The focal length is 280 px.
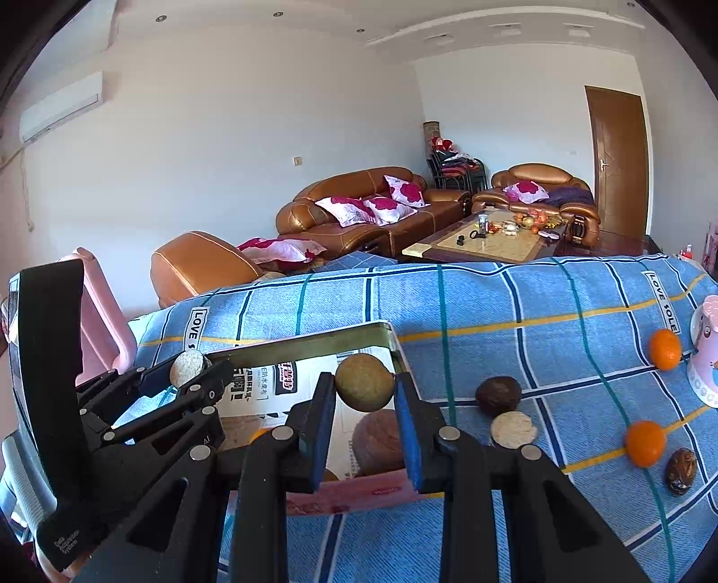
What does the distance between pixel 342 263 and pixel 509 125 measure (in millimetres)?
3434

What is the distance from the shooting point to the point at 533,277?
0.852 feet

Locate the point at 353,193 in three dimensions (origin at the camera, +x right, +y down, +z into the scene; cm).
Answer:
(-7.7, -111.6, 250.5)

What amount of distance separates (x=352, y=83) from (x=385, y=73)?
2.472 ft

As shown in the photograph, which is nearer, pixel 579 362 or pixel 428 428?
pixel 428 428

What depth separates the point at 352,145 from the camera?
2731 mm

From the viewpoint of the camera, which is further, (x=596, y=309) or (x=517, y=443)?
(x=596, y=309)

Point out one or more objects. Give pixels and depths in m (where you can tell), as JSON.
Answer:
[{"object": "brown round fruit", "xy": [365, 388], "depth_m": 0.108}, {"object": "tin", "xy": [314, 342], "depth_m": 0.255}, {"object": "blue checked cloth", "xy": [539, 305], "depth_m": 0.243}, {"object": "pink cup", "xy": [705, 354]}, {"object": "pale fruit", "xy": [514, 429], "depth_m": 0.147}, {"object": "dark nut-like fruit", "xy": [681, 471]}]

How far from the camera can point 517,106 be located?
2.556 metres

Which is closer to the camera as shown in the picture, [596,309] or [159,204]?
[596,309]

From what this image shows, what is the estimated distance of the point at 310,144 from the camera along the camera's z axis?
7.828ft

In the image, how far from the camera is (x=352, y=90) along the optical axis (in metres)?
2.511

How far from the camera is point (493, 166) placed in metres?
3.238

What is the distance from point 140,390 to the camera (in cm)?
13.4

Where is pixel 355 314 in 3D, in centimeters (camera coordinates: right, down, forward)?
(-0.7, 0.6, 29.3)

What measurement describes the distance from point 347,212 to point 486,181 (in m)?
2.512

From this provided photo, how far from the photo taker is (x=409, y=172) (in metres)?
3.133

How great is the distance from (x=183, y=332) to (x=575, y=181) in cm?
383.3
